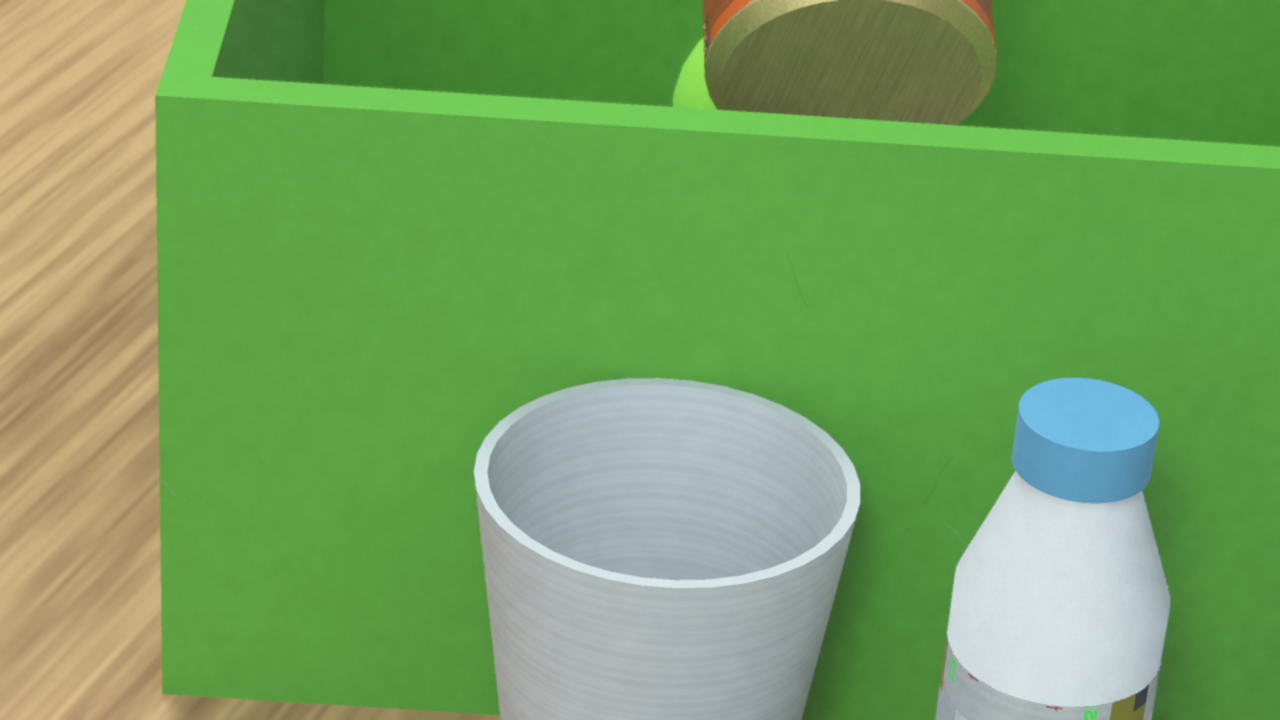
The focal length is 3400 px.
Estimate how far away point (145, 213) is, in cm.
108.5
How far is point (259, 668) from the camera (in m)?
0.862
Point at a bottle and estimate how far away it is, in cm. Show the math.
Pixel: (1063, 569)
Edges: (970, 543), (1162, 568)
Apparent size = √((1162 − 970)² + (568 − 543)²) = 194 px
True size ≈ 4.2 cm
Depth = focal length × true size / apparent size = 3400 × 4.2 / 194 = 73.6 cm
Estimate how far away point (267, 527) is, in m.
0.840
